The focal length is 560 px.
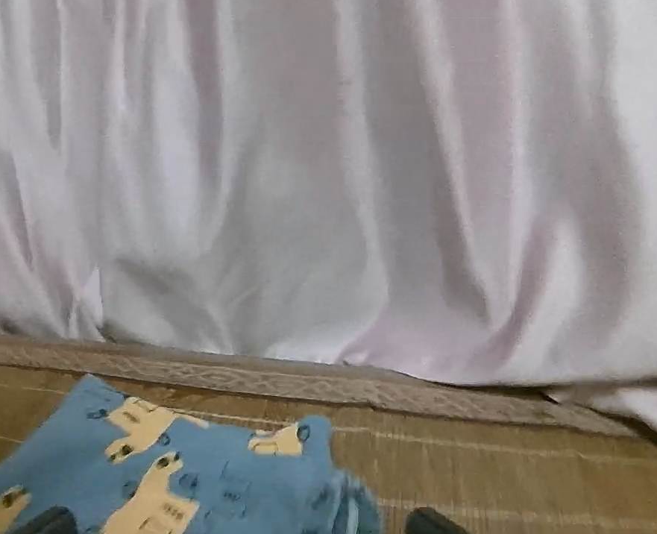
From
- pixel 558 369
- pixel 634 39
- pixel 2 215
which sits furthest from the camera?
pixel 2 215

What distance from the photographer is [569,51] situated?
0.316 metres

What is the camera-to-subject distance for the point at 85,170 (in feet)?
1.352

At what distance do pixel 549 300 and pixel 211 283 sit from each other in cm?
24.3

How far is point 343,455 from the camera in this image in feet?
1.121

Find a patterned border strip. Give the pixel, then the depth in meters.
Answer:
[310,381], 0.412 meters

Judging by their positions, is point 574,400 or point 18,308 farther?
point 18,308

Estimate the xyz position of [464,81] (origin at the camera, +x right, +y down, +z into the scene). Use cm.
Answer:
(8.9, -12.1, 33.8)

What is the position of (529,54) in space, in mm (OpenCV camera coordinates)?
(132, -141, 327)

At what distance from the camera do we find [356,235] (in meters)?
0.396

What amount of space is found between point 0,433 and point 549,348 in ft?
1.300

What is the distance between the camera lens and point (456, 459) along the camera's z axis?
1.124 feet

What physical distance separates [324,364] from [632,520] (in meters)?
0.259

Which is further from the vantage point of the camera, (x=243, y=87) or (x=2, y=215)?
(x=2, y=215)

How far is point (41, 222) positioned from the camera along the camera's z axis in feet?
1.431

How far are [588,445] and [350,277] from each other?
0.215 meters

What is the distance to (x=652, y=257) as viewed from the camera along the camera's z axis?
12.48 inches

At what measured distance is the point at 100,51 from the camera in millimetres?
376
